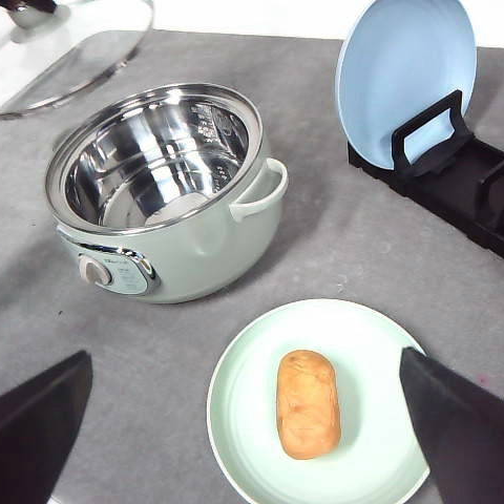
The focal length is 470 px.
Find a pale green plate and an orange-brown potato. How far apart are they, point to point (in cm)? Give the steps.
Pale green plate: at (378, 466), depth ≈ 38.5 cm
Orange-brown potato: at (308, 412), depth ≈ 37.6 cm
Difference across the image ≈ 7.4 cm
Depth difference = 38.5 − 37.6 = 0.9 cm
Straight-line distance = √(difference across the image² + depth difference²) = √(7.4² + 0.9²) = 7.5 cm
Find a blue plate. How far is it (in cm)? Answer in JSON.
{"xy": [408, 51], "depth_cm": 54.7}
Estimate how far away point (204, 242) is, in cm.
44.9
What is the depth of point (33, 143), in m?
0.815
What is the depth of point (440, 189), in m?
0.550
